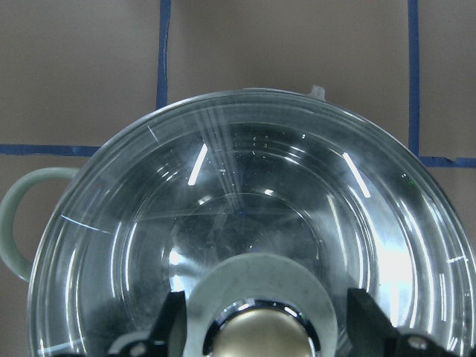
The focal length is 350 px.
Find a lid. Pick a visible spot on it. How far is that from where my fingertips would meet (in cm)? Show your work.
Where the fingertips would meet: at (264, 303), depth ≈ 16.0 cm
Lid: at (151, 228), depth ≈ 25.4 cm
Forward = object depth - fingertip depth = 25.4 - 16.0 = 9.4 cm
Right of the fingertips ≈ -7.6 cm
Down from the fingertips ≈ -2.1 cm
Total distance = √(forward² + right² + down²) = √(9.4² + (-7.6)² + (-2.1)²) = 12.3 cm
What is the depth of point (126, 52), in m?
0.330
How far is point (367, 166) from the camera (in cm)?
21.3
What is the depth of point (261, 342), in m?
0.131
